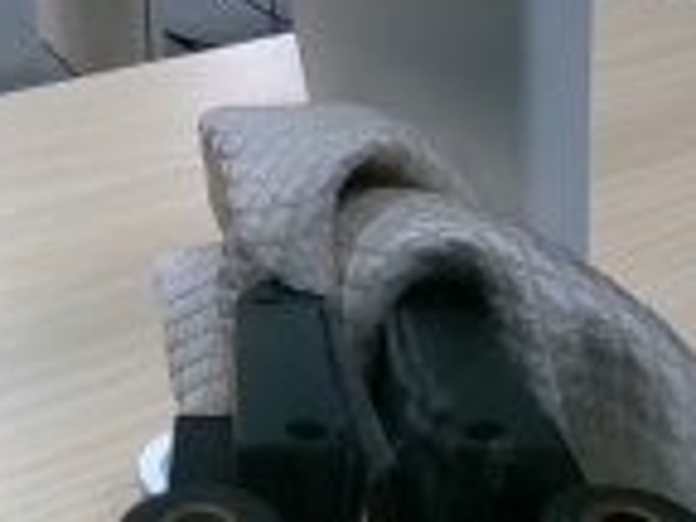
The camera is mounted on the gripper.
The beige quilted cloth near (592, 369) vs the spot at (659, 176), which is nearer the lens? It looks like the beige quilted cloth near (592, 369) is nearer.
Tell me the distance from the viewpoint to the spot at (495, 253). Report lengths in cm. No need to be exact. The spot at (495, 253) sits about 10 cm away.
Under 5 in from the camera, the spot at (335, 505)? Yes.
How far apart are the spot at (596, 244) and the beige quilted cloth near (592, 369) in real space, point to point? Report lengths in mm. ~330 mm
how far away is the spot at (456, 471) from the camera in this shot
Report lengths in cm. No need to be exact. Roughly 8 cm from the viewpoint.
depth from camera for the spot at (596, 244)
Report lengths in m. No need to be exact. I'd say 0.42 m.
